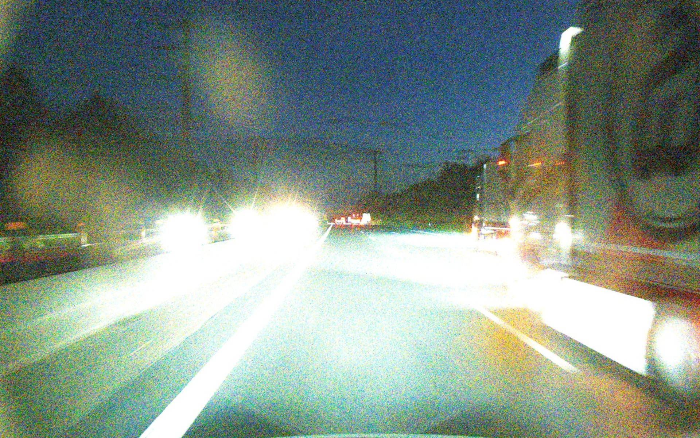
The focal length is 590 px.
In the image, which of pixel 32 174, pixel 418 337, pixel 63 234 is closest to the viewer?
pixel 418 337

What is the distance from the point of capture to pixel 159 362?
6.10 metres

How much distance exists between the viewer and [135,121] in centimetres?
7495

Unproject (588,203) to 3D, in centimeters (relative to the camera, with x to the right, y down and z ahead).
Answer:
(267, -13, 678)

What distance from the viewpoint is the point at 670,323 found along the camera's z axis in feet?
16.6

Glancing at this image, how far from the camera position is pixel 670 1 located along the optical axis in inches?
201

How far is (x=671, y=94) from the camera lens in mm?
5050

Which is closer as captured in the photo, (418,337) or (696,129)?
(696,129)

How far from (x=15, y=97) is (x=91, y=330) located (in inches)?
2092

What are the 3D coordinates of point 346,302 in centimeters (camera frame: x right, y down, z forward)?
(-16, 149, 1061)

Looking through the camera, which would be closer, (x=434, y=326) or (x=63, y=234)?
(x=434, y=326)

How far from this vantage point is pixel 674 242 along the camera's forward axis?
4.95 m

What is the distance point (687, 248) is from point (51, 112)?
2712 inches

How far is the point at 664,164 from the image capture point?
511 cm

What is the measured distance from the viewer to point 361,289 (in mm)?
12381

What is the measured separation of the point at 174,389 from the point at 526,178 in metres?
5.51

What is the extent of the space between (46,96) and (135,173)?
24.1m

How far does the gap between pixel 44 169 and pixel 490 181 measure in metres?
46.1

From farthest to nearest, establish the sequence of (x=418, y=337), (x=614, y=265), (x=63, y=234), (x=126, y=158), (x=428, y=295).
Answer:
(x=126, y=158), (x=63, y=234), (x=428, y=295), (x=418, y=337), (x=614, y=265)

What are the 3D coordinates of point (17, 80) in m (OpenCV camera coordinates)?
(-32.11, -12.20, 55.89)

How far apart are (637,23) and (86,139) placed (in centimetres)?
6691

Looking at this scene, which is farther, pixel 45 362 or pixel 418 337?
pixel 418 337

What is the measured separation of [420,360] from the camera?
635 cm
